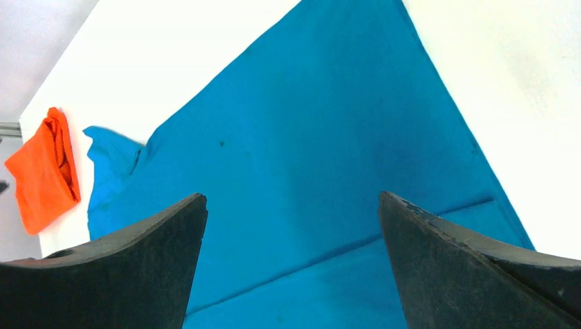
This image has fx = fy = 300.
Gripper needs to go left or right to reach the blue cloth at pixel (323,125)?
right
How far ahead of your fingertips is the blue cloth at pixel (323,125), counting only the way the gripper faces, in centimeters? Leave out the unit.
14.0
